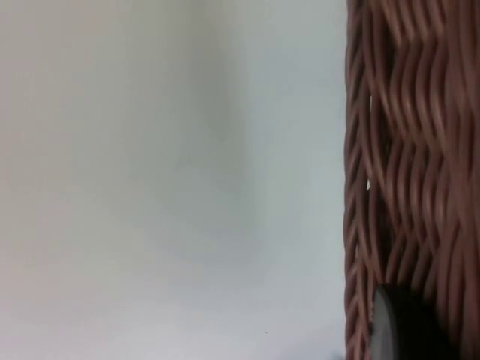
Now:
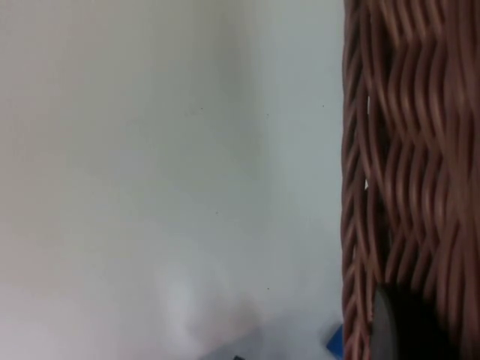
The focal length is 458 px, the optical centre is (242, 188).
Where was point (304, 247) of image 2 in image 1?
[301, 286]
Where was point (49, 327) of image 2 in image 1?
out of view
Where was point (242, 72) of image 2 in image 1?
[228, 122]
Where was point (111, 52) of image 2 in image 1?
[100, 115]
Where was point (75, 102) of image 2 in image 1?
[68, 165]
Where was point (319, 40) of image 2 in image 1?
[299, 85]
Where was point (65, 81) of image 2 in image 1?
[57, 146]
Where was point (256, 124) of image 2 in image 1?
[245, 170]
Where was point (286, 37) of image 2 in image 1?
[267, 85]
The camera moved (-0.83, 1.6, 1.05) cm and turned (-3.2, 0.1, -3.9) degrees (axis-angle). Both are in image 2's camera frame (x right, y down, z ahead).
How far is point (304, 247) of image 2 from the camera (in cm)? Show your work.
Same point in image 1: (301, 286)
Lens distortion: small
With the camera's turn undone = (301, 286) rotated by (3.2, -0.1, 3.9) degrees = (294, 263)
Shift in y = 263 - 247 = 16 px
Pixels from centre = 263 - 188 = 75 px
Depth = (focal length * move down - pixels from centre * move ahead) / shift = (458 * 1.6 - 75 * 1.05) / 16 = (732.8 - 78.75) / 16 = 654.05 / 16 = 40.9 cm
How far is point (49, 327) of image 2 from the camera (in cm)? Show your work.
Same point in image 1: out of view, so can't triangulate
Depth by eye: about 31.4 cm
